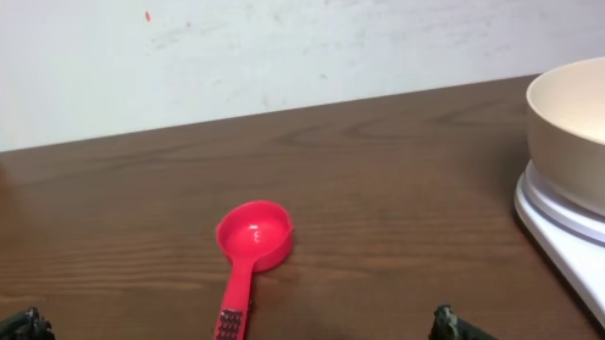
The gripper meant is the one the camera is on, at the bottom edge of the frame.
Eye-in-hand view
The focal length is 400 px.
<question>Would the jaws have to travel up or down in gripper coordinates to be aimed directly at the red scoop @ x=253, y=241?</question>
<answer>Down</answer>
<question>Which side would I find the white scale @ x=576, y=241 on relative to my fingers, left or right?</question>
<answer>Right</answer>
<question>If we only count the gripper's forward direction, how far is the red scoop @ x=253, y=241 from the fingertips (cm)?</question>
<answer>Approx. 22.9 cm</answer>
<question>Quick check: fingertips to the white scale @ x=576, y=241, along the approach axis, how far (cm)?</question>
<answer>Approx. 15.8 cm</answer>
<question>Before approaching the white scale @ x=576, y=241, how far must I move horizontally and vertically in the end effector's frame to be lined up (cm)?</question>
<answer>22.8 cm to the right / 7.3 cm down</answer>
